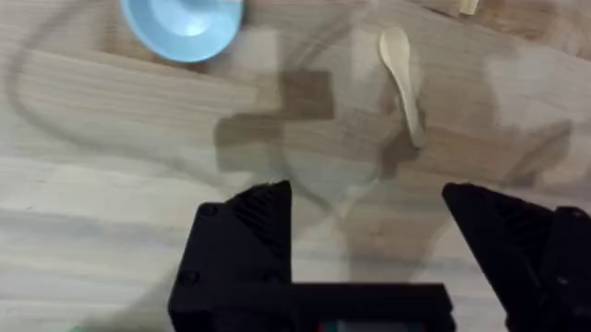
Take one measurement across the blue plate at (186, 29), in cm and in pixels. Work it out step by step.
True size ≈ 7.0 cm
Opposite edges: (133, 31), (236, 31)
Size in pixels = 236 - 133 = 103 px
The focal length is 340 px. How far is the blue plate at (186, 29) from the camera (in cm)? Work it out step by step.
Depth = focal length * true size / size in pixels = 340 * 7.0 / 103 = 23.1 cm
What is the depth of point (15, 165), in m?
0.259
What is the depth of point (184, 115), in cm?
26.9
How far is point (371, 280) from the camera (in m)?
0.374
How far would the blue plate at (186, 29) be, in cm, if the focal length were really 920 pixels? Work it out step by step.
Depth = focal length * true size / size in pixels = 920 * 7.0 / 103 = 62.5 cm
